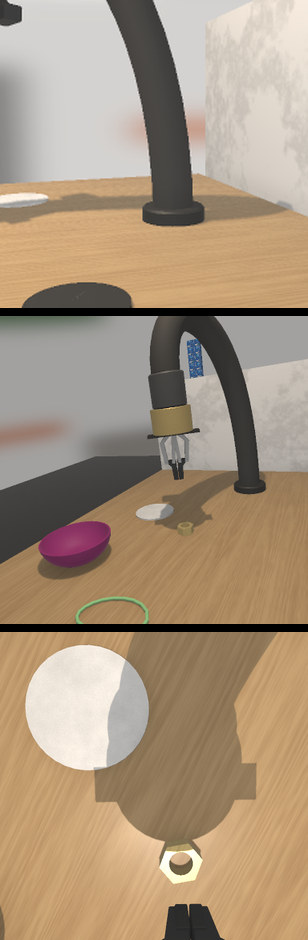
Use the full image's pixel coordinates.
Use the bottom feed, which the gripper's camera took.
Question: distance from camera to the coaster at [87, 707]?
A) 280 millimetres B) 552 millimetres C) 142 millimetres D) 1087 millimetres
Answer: A

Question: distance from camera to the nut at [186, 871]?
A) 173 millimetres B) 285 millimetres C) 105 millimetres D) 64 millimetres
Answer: B

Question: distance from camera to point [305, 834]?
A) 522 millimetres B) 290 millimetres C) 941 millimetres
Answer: B

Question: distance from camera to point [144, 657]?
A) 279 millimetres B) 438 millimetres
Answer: A

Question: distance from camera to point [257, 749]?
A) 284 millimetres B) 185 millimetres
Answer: A

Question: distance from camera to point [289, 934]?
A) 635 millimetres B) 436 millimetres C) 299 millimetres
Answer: C

